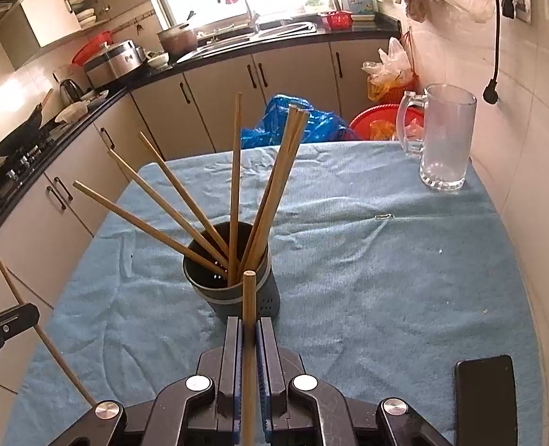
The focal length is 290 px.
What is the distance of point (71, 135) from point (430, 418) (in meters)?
1.42

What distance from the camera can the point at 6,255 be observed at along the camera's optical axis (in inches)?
26.58

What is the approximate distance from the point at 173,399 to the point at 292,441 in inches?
1.34

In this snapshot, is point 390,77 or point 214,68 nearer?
point 390,77

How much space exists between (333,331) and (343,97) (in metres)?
1.28

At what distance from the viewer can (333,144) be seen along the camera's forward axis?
20.95 inches

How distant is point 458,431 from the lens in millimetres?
176

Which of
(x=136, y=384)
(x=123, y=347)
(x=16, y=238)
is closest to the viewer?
(x=136, y=384)

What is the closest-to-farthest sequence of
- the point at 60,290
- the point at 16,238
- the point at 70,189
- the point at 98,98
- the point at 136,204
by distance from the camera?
the point at 136,204
the point at 16,238
the point at 60,290
the point at 70,189
the point at 98,98

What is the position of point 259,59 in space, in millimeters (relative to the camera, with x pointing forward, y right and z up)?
(1217, -51, 776)

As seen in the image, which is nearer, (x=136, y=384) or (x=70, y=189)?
(x=136, y=384)

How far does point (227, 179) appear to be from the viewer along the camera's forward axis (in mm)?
518

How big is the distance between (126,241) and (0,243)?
2.267 feet

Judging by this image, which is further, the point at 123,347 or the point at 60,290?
the point at 60,290

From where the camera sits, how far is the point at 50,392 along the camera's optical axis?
0.26 metres

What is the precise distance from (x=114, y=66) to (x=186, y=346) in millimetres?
1553

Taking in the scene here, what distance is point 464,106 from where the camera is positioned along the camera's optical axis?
299 millimetres

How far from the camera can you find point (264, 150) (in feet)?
1.84

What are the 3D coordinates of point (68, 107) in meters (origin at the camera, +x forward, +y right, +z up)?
(1.240, -1.119, 0.688)

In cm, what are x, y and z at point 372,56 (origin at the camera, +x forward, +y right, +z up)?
(112.5, 46.5, 76.8)

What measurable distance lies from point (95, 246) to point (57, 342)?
0.20 meters

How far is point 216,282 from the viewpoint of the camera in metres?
0.29

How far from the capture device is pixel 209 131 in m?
1.54
